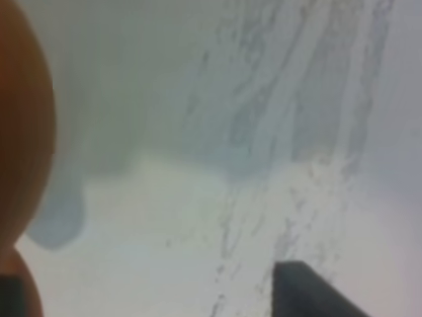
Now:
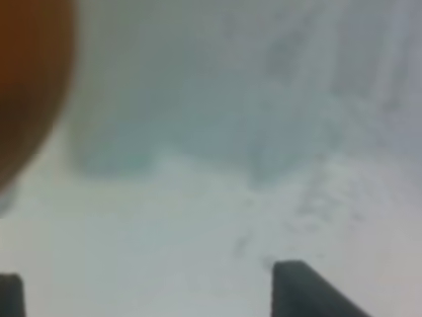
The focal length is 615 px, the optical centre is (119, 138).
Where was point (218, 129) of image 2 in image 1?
[172, 195]
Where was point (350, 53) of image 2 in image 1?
[297, 118]
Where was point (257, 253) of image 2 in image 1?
[216, 313]
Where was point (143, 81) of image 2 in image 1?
[97, 153]
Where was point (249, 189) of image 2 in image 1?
[205, 252]
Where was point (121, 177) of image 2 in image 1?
[79, 247]
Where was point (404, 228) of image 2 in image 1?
[356, 282]
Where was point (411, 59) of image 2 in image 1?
[355, 122]
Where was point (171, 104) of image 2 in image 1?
[125, 174]
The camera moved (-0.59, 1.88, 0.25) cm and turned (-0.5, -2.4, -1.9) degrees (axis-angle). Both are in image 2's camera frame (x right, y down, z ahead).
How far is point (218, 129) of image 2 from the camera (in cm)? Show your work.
In image 1: (172, 195)
Lens distortion: small
With the camera's turn undone = (172, 195) rotated by (0.5, 2.4, 1.9) degrees = (196, 192)
Disparity in y = 192 - 129 = 63 px
Pixels from centre = 192 - 138 = 54 px
Depth = (focal length * move down - pixels from centre * move ahead) / disparity = (615 * 1.88 - 54 * 0.25) / 63 = (1156.2 - 13.5) / 63 = 1142.7 / 63 = 18.1 cm
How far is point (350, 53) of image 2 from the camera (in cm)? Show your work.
In image 1: (297, 118)
Lens distortion: small
With the camera's turn undone = (297, 118) rotated by (0.5, 2.4, 1.9) degrees = (326, 119)
Disparity in y = 119 - 53 = 66 px
Pixels from centre = 119 - 138 = -19 px
Depth = (focal length * move down - pixels from centre * move ahead) / disparity = (615 * 1.88 - (-19) * 0.25) / 66 = (1156.2 - (-4.75)) / 66 = 1160.95 / 66 = 17.6 cm
